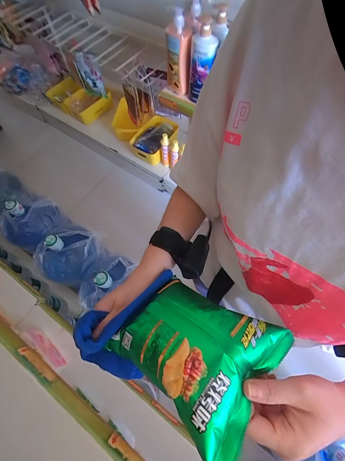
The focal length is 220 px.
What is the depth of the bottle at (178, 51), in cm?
80.8
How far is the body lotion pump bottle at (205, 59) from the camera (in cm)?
78.3
